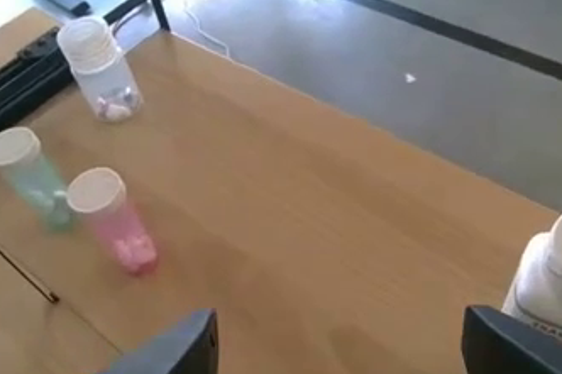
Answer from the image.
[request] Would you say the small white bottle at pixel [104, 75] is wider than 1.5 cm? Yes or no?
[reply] yes
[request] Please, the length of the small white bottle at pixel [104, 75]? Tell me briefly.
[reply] Maybe 6.6 cm.
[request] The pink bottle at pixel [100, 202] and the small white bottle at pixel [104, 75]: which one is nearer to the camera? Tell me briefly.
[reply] Going with the pink bottle.
